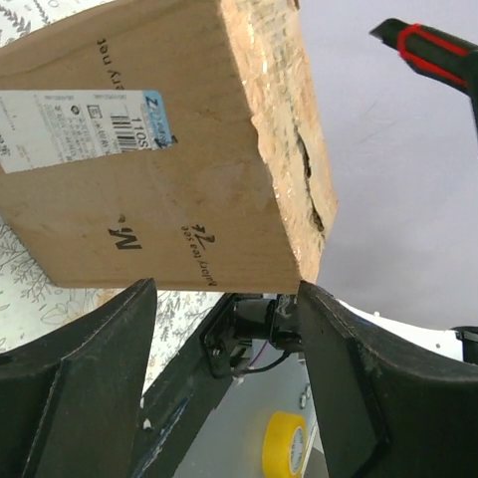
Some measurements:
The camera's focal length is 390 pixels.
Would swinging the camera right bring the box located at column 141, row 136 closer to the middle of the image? no
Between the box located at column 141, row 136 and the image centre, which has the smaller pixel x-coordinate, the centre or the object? the object
